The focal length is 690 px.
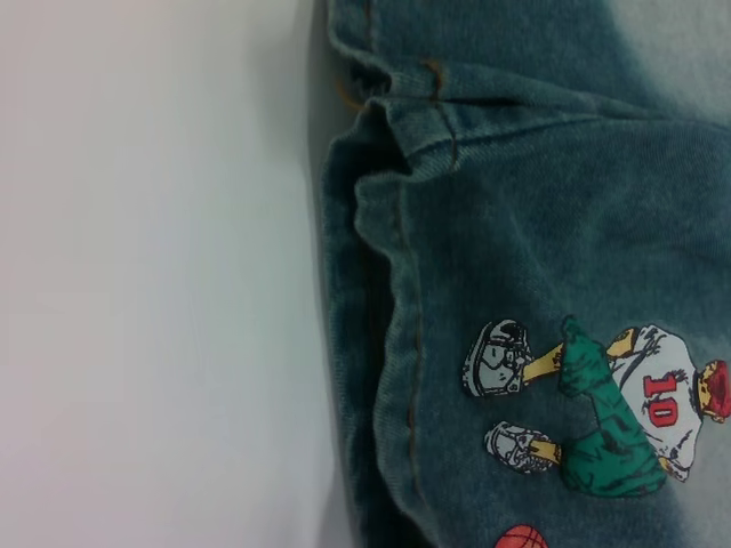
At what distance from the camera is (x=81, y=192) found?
0.153 metres

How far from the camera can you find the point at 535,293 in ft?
0.686

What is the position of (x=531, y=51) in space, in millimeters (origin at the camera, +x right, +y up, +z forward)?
(61, 79, 245)

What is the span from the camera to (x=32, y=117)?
14.9 cm

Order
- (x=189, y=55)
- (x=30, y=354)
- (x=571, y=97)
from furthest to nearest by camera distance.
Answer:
(x=571, y=97)
(x=189, y=55)
(x=30, y=354)

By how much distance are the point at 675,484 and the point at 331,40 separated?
20.4cm

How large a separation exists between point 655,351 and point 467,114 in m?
0.140

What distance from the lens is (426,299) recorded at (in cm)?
19.7

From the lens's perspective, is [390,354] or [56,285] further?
[390,354]

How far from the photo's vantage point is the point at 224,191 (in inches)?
6.82

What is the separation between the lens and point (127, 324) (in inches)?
6.14

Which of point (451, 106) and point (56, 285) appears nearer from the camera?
point (56, 285)

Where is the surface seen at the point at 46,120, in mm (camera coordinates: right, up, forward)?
(-67, 34, 151)

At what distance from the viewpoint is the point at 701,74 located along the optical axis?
31.2 centimetres

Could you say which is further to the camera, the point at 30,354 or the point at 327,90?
the point at 327,90

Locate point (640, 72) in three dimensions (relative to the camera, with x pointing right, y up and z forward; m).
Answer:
(0.114, 0.083, 0.284)

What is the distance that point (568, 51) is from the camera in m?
0.257

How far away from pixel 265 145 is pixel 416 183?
0.140 feet

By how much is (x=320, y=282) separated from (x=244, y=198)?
30 millimetres

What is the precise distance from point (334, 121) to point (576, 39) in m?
0.119

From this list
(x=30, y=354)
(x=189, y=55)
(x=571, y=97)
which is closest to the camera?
(x=30, y=354)

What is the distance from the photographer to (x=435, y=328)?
199 mm

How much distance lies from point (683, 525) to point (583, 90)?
15.8 centimetres
